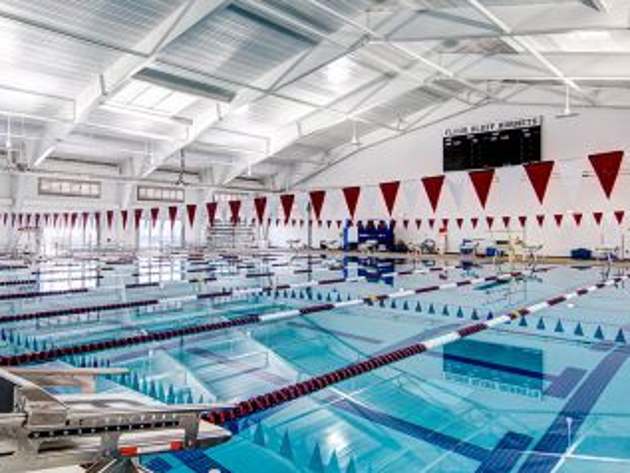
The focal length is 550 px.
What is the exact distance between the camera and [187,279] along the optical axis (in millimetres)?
11537

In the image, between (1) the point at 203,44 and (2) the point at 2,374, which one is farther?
(1) the point at 203,44

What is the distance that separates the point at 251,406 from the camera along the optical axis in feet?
9.24

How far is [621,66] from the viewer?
12655 mm

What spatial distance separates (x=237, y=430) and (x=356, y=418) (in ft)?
2.55

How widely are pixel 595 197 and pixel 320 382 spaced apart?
17295 mm

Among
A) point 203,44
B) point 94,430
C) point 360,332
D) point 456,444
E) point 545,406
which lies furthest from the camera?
point 203,44

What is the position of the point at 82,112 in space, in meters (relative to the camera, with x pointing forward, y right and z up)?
(12.70, -5.55, 2.89)

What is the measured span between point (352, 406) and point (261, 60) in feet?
32.6

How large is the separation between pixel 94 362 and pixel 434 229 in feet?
67.6

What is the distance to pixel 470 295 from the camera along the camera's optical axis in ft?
30.8

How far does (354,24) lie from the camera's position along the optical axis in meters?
10.6

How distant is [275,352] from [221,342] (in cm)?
71

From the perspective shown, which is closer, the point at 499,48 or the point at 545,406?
the point at 545,406

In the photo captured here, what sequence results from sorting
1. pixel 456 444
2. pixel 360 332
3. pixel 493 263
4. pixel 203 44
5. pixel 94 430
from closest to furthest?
1. pixel 94 430
2. pixel 456 444
3. pixel 360 332
4. pixel 203 44
5. pixel 493 263

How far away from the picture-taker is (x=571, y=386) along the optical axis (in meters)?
4.27

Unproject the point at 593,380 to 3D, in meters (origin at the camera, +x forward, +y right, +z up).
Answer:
(4.46, 2.16, -1.15)

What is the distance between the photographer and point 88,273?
13044mm

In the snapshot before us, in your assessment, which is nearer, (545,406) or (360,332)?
(545,406)

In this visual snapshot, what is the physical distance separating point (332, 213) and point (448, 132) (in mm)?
6426

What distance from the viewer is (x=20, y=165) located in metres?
14.7

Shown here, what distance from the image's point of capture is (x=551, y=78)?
46.0ft

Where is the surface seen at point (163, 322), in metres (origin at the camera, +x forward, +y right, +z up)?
(6.35, -1.82, -1.04)
